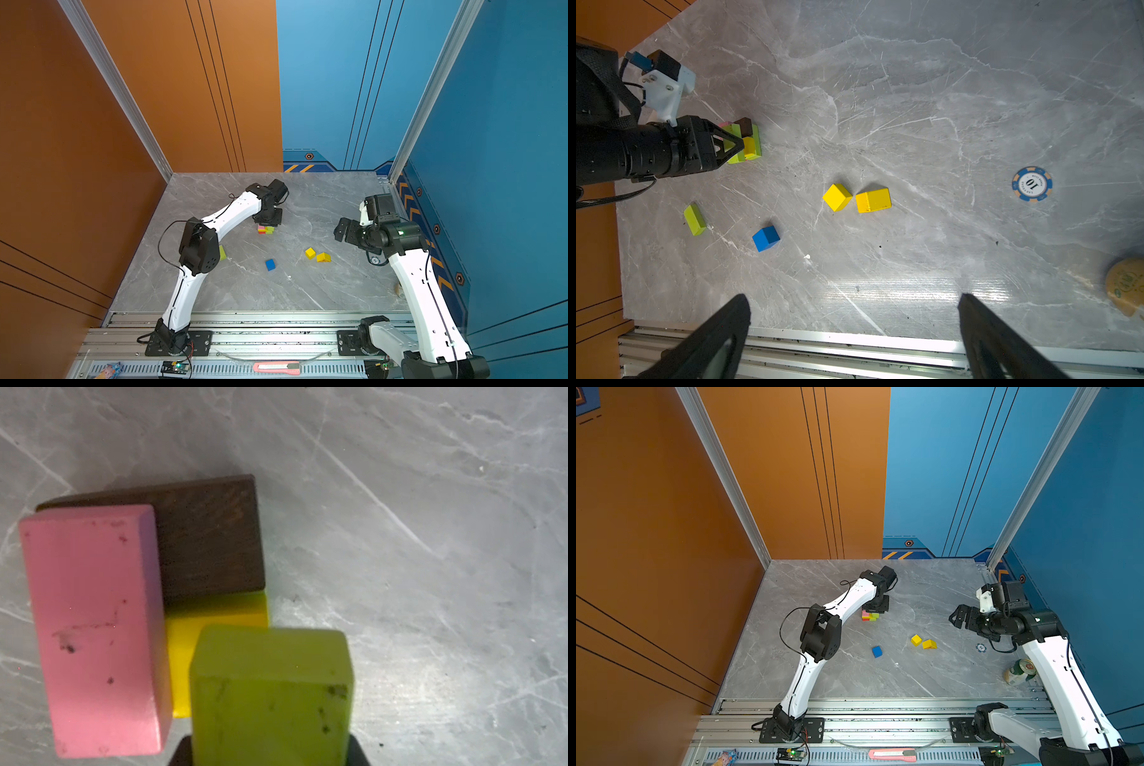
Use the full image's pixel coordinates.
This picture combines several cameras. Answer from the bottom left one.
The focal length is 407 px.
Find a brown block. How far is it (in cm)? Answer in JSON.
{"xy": [214, 541], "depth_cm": 11.2}
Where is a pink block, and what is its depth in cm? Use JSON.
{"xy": [99, 629], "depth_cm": 10.1}
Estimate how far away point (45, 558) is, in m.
0.097
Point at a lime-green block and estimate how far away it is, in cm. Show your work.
Pixel: (268, 672)
Opposite edges: (193, 760), (346, 760)
Size in the image = 346 - 193 = 153 px
Actual size: about 2.9 cm
Distance from the camera = focal length * actual size / size in the image = 407 * 2.9 / 153 = 7.7 cm
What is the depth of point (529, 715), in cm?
15.9
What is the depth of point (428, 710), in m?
0.158
